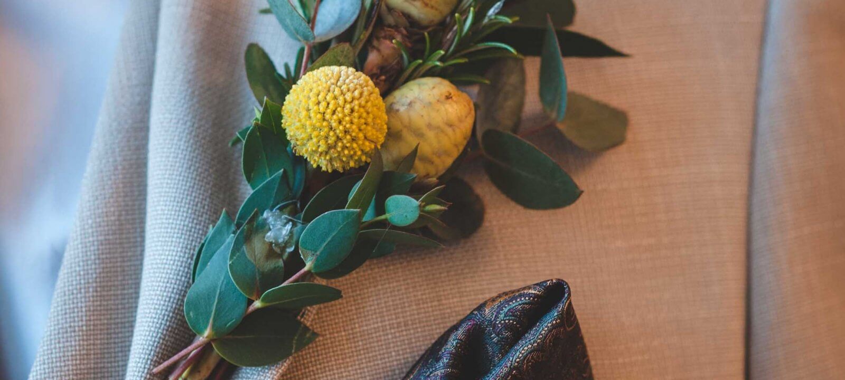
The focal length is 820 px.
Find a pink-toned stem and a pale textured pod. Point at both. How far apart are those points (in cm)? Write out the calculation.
Pink-toned stem: pixel (181, 354), depth ~ 21.1 cm
Pale textured pod: pixel (426, 125), depth ~ 20.7 cm
Difference in the image plane ~ 8.6 cm
Depth difference = 21.1 - 20.7 = 0.4 cm
Total distance = sqrt(difference in the image plane**2 + depth difference**2) = sqrt(8.6**2 + 0.4**2) = 8.6 cm
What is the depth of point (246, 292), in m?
0.201
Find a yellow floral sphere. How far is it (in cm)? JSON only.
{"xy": [335, 118], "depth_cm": 19.0}
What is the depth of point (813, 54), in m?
0.292
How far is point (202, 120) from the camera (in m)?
0.253
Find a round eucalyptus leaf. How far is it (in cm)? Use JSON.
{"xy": [264, 339], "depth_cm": 21.1}
